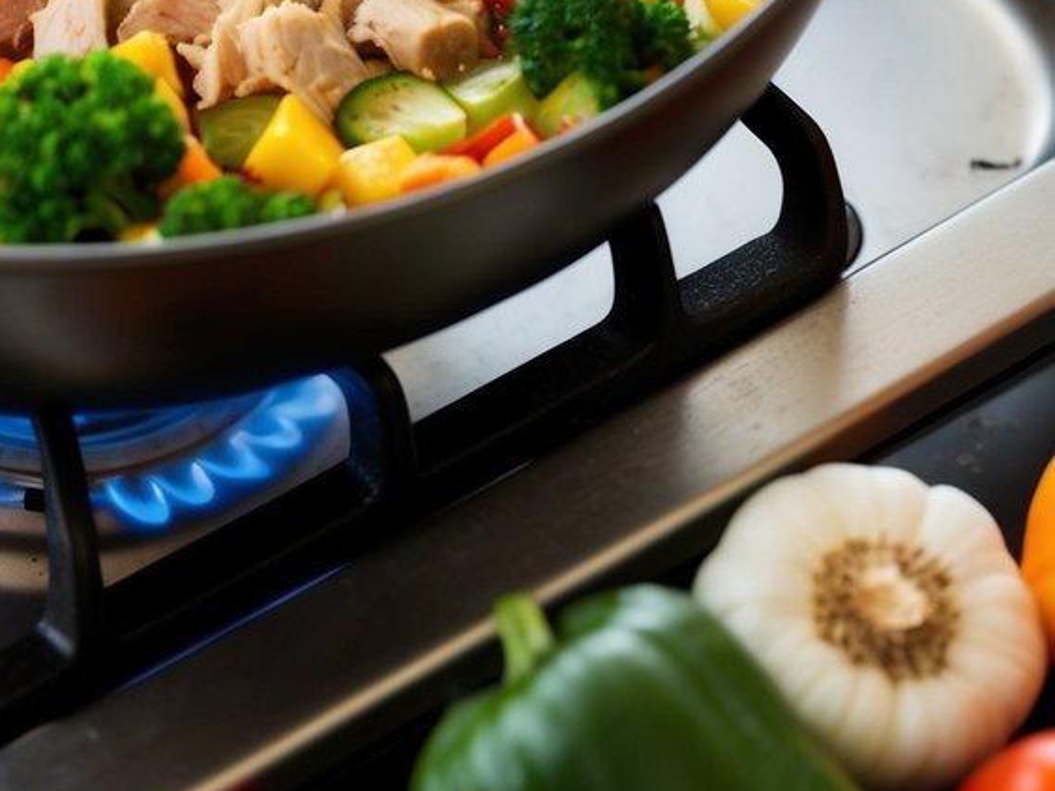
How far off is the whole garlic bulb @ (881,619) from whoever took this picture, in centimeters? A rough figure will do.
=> 63 cm
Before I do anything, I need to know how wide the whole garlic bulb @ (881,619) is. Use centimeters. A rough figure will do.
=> 6 cm
